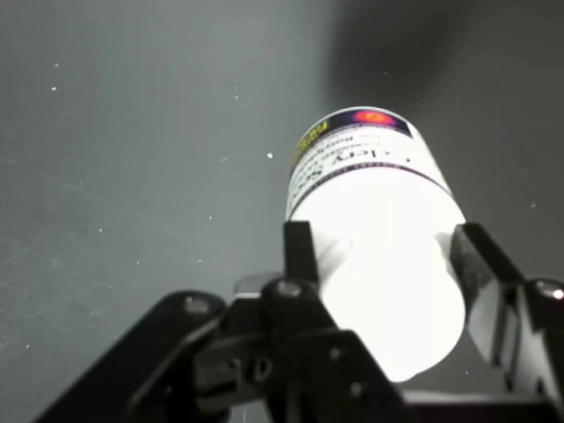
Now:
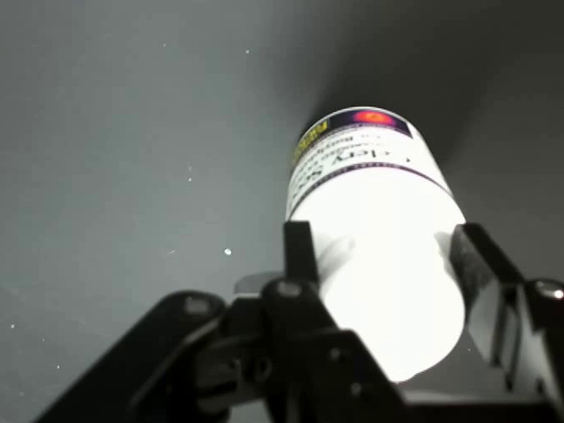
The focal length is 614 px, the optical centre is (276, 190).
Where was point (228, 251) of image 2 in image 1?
[270, 154]
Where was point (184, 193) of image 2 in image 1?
[232, 108]
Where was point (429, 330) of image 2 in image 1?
moved
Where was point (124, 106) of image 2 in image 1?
[180, 40]
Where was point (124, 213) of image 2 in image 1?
[185, 128]
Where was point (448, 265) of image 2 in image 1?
moved
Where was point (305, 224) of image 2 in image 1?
on the gripper
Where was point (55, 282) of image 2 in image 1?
[133, 190]
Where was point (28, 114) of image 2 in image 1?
[105, 52]
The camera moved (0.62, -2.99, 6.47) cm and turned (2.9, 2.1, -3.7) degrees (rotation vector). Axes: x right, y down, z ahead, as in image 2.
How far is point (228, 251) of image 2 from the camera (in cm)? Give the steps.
Same point in image 1: (270, 154)
Lens distortion: small
Corrected for the turn = (270, 154) rotated by (-2.9, -2.1, 3.7) degrees = (249, 184)
Shift in y = 184 − 251 = -67 px
Pixels from centre = 184 − 190 = -6 px
Depth = (focal length × move down − pixels from centre × move ahead) ÷ shift = (614 × (-2.99) − (-6) × 6.47) ÷ (-67) = (-1835.86 − (-38.82)) ÷ (-67) = -1797.04 ÷ (-67) = 26.8 cm
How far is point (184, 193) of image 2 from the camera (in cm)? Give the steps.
Same point in image 1: (232, 108)
Lens distortion: small
Corrected for the turn = (232, 108) rotated by (-2.9, -2.1, 3.7) degrees = (214, 136)
Shift in y = 136 − 193 = -57 px
Pixels from centre = 136 − 190 = -54 px
Depth = (focal length × move down − pixels from centre × move ahead) ÷ shift = (614 × (-2.99) − (-54) × 6.47) ÷ (-57) = (-1835.86 − (-349.38)) ÷ (-57) = -1486.48 ÷ (-57) = 26.1 cm
